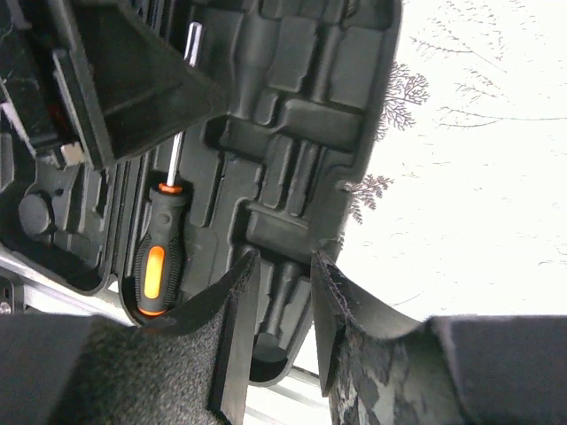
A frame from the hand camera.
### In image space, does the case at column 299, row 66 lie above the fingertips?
yes

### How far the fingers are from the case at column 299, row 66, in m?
approx. 0.114 m

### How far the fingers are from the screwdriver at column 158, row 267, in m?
approx. 0.124 m

